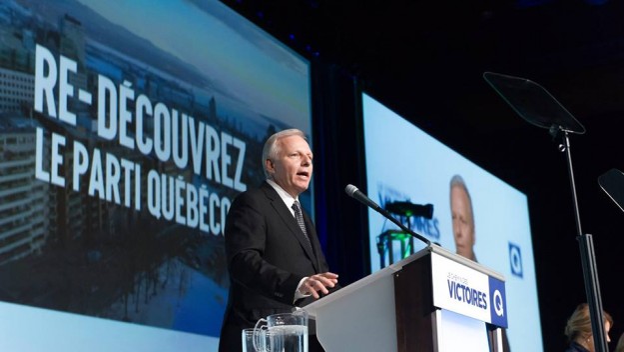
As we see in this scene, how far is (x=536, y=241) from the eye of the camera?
807 centimetres

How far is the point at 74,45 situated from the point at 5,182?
65 centimetres

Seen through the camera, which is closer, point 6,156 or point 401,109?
point 6,156

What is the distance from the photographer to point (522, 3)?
6.18 metres

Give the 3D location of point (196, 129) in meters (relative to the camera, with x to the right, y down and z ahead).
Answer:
(-0.51, -0.20, 4.11)

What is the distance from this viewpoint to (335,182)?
5.40 metres

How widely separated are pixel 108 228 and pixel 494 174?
430cm

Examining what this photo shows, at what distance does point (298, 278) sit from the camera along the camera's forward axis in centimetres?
242

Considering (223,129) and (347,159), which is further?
(347,159)

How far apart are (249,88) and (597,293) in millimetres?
2376

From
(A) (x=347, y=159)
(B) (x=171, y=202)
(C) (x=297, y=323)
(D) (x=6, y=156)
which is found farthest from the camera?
(A) (x=347, y=159)

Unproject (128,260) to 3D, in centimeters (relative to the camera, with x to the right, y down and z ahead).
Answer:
(-71, 33, 364)

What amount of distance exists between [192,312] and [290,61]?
1622 millimetres

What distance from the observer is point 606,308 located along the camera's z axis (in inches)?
303

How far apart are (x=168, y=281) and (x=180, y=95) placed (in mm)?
805

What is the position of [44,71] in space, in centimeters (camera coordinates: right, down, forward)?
(-95, -37, 334)

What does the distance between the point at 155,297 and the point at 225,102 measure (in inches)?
41.5

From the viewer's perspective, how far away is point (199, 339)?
396 cm

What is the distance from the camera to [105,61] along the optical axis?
3.64m

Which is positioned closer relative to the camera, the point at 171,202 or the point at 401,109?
the point at 171,202

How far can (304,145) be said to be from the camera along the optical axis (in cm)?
289

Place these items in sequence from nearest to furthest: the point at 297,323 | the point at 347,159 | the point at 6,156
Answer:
the point at 297,323, the point at 6,156, the point at 347,159

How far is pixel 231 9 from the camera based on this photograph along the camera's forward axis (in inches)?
179
